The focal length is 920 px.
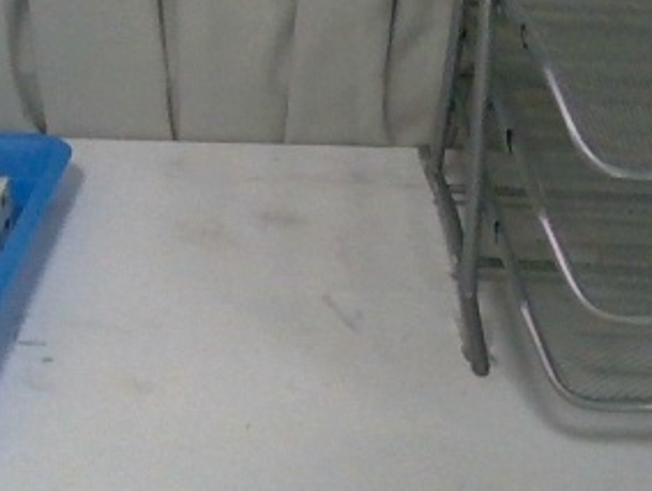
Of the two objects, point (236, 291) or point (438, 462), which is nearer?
point (438, 462)

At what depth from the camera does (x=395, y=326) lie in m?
0.554

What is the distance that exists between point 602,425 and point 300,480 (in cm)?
16.4

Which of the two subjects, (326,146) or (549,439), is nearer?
(549,439)

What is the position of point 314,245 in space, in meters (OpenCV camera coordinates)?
(-0.009, 0.000, 0.625)

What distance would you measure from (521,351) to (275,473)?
0.562ft

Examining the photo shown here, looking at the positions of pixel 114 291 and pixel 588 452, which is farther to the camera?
pixel 114 291

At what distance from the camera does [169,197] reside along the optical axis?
67.0cm

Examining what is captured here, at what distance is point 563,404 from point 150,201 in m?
0.321

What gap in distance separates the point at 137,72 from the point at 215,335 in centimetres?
25.9

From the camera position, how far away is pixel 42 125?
731 mm

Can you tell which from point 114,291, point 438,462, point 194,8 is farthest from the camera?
point 194,8

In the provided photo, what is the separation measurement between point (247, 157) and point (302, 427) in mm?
306

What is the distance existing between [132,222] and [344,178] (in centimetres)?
16.9

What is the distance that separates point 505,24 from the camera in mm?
595

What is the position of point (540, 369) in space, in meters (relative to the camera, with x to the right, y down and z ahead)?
(0.119, 0.070, 0.526)

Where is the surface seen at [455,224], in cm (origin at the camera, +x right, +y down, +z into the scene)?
(8.8, -1.4, 64.4)

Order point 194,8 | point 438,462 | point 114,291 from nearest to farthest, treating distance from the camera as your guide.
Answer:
point 438,462, point 114,291, point 194,8

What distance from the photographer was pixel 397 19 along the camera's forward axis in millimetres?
682

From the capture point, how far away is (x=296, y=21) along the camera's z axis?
0.671 m

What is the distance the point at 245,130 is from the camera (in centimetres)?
73.1

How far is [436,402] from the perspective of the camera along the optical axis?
1.636ft

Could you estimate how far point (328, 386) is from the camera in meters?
0.505
